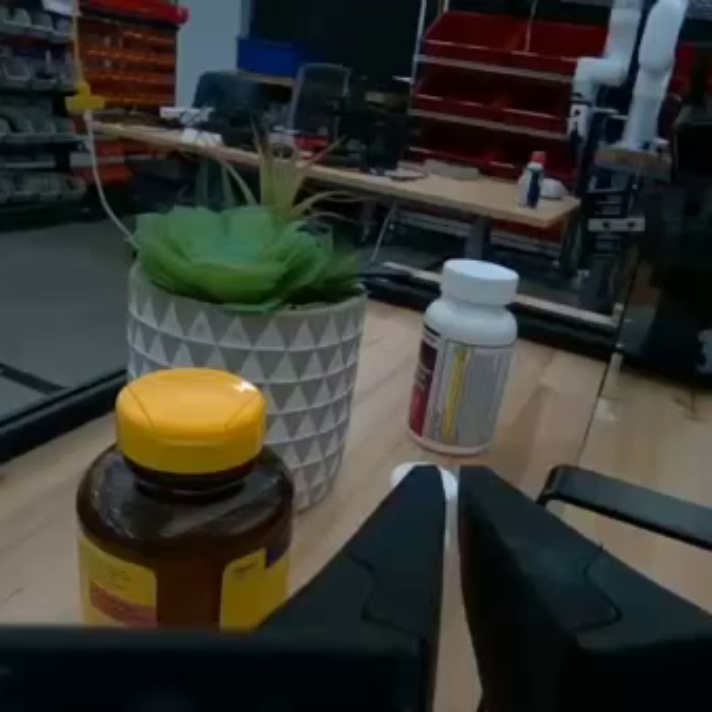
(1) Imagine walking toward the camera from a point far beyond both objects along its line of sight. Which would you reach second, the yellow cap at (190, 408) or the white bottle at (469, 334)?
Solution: the yellow cap
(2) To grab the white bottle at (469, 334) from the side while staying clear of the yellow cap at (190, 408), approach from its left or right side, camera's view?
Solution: right
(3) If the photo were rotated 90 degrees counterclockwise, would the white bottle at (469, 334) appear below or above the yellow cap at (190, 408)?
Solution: above
